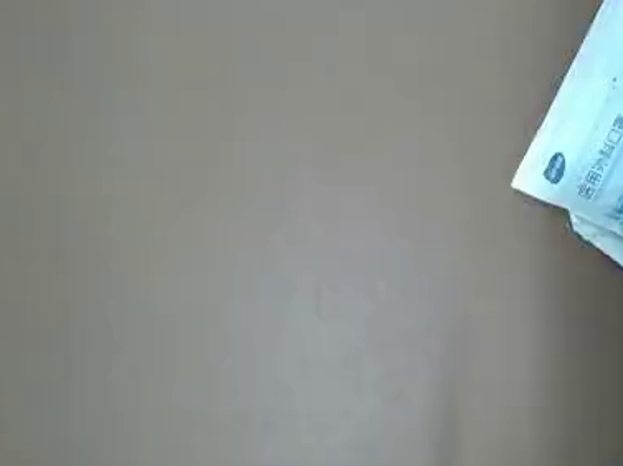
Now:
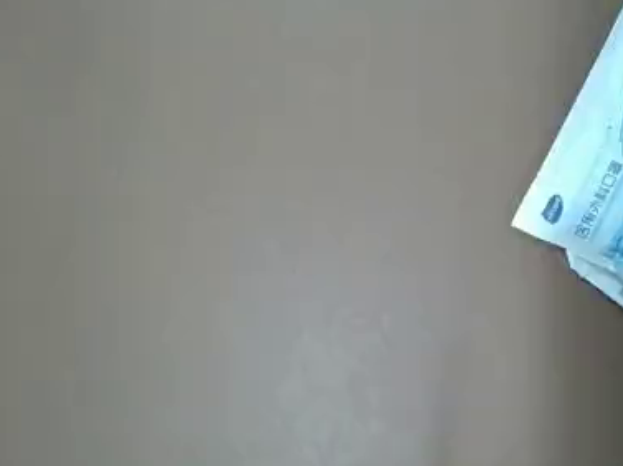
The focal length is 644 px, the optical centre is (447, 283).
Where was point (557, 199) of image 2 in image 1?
[559, 157]
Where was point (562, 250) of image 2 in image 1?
[565, 211]
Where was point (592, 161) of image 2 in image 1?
[597, 115]
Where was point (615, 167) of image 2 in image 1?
[621, 122]
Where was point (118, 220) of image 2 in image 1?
[95, 187]
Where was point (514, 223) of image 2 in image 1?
[514, 184]
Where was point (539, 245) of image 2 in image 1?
[540, 206]
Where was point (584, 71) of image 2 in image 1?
[587, 19]
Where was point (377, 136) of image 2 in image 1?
[367, 92]
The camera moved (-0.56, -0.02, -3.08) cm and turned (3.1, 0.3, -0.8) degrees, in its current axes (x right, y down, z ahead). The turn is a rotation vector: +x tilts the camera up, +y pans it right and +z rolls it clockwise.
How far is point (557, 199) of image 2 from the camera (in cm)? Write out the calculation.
Match in image 1: (559, 157)
Lens distortion: small
With the camera's turn undone = (559, 157) rotated by (-3.1, -0.3, 0.8) degrees = (556, 194)
Disparity in y = 194 - 199 = -5 px, too small to triangulate
Estimated depth ~ 59.6 cm
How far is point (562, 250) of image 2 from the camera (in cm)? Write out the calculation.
Match in image 1: (565, 211)
Lens distortion: small
With the camera's turn undone = (565, 211) rotated by (-3.1, -0.3, 0.8) degrees = (562, 248)
Disparity in y = 248 - 250 = -2 px, too small to triangulate
Estimated depth ~ 60.9 cm
